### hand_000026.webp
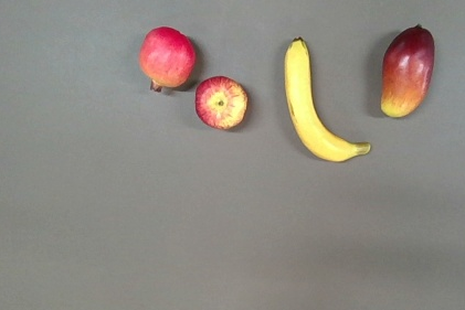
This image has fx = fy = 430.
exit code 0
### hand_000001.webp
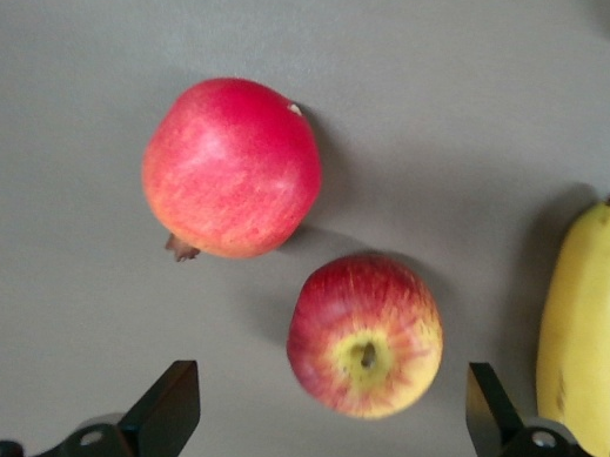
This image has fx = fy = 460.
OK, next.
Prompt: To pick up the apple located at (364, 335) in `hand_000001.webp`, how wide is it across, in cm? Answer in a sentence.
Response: The apple located at (364, 335) in `hand_000001.webp` is approximately 6.8 centimeters in width.

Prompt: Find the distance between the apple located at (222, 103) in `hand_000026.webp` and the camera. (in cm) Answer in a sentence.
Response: The camera sees the apple located at (222, 103) in `hand_000026.webp` at a depth of 58.3 centimeters.

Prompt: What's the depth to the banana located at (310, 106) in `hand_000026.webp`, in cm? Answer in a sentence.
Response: The banana located at (310, 106) in `hand_000026.webp` lies at roughly 60.5 centimeters from the camera.

